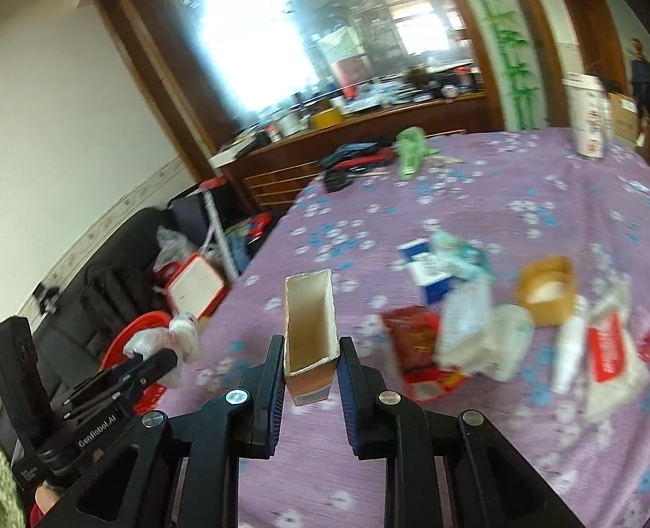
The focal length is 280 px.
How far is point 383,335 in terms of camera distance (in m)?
0.290

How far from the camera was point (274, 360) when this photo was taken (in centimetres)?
9.8

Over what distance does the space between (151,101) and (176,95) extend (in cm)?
24.9

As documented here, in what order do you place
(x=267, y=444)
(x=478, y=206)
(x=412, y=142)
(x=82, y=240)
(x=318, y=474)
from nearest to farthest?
(x=267, y=444) → (x=318, y=474) → (x=478, y=206) → (x=412, y=142) → (x=82, y=240)

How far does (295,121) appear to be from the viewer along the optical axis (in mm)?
1019

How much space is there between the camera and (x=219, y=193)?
1246mm

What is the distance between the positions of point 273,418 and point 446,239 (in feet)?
0.903

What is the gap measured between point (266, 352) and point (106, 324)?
88.2 cm

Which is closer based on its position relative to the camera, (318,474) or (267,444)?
(267,444)

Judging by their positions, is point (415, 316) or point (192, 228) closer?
point (415, 316)

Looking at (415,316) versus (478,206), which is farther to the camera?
(478,206)

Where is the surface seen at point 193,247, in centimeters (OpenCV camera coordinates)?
(-59.9, -8.0, 116.4)

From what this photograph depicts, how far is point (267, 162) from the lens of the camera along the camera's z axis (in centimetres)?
111.7

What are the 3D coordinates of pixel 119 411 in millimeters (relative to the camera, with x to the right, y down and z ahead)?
(-123, 89, 115)

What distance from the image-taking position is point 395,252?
38.5 centimetres

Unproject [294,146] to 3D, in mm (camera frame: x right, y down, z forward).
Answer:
(-112, -453, 992)

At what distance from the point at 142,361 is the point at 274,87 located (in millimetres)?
1242

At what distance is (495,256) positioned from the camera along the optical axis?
306 millimetres

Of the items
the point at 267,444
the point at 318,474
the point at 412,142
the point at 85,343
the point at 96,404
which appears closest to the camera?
the point at 267,444

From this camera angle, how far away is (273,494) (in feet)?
0.613

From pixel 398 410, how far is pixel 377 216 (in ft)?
1.421

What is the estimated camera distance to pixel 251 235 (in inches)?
45.40

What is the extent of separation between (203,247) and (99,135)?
101.8 centimetres
